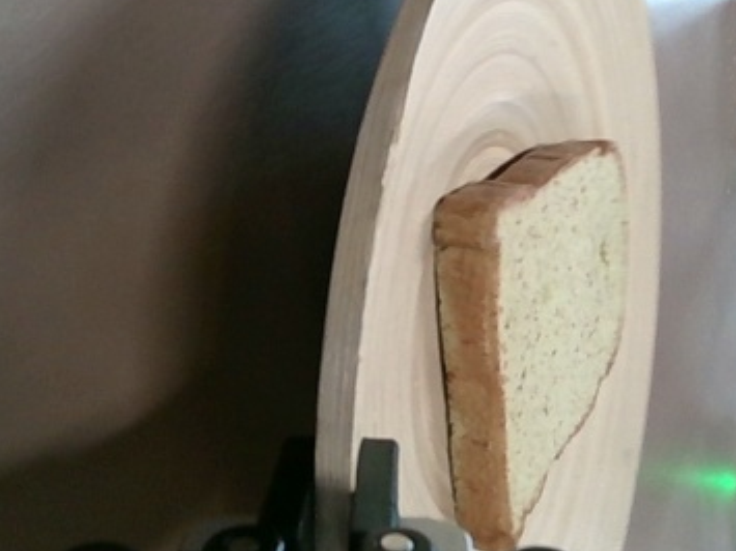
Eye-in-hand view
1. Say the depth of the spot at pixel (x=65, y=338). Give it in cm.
The camera is 15.7 centimetres from the spot at pixel (x=65, y=338).
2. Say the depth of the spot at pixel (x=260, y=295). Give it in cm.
The camera is 20.6 centimetres from the spot at pixel (x=260, y=295).
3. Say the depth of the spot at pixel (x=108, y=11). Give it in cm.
The camera is 16.0 centimetres from the spot at pixel (x=108, y=11).
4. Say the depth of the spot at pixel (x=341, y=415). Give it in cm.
The camera is 14.3 centimetres from the spot at pixel (x=341, y=415).
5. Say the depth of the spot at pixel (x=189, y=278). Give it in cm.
The camera is 18.4 centimetres from the spot at pixel (x=189, y=278).
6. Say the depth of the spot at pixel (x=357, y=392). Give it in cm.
The camera is 14.3 centimetres from the spot at pixel (x=357, y=392).
